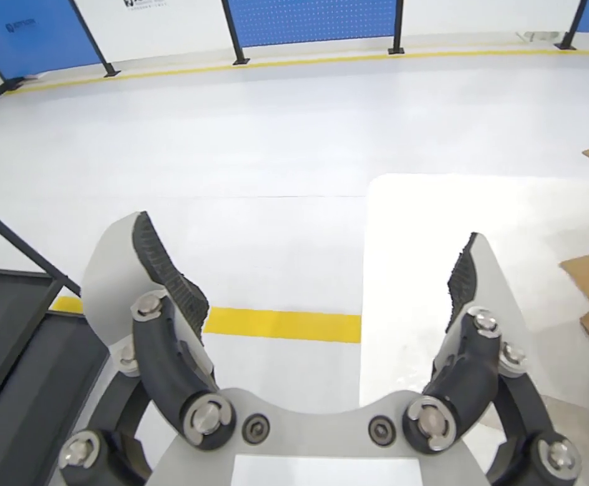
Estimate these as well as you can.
Say the depth of the spot at (471, 68). Reply in plain English.
The spot at (471, 68) has a depth from the camera of 211 cm.
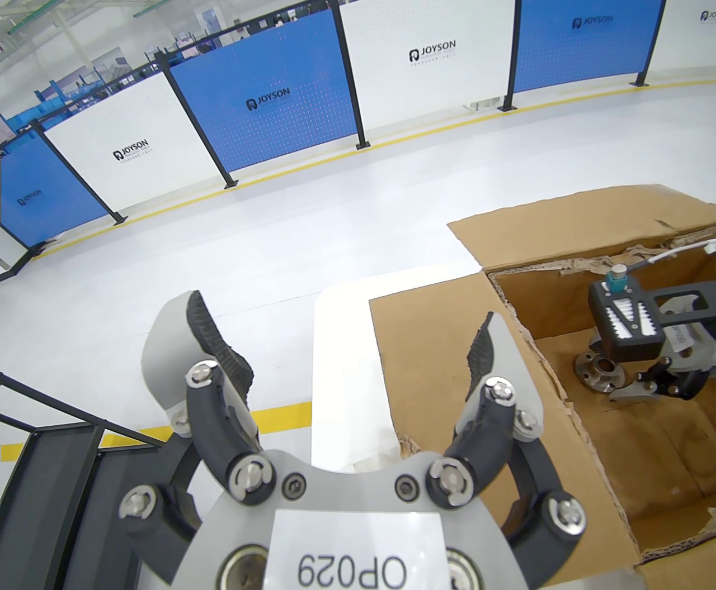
Say the depth of the spot at (279, 101). Reply in plain English.
The spot at (279, 101) has a depth from the camera of 233 cm.
